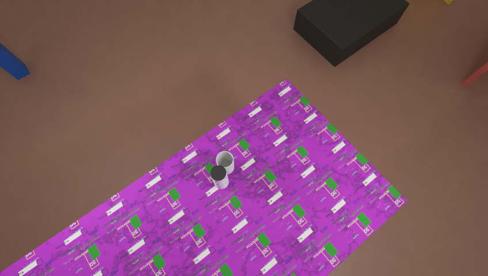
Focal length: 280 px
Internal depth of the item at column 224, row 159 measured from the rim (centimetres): 9 cm
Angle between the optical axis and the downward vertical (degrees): 23°
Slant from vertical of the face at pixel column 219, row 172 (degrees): 90°
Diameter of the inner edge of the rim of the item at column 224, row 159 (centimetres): 6 cm
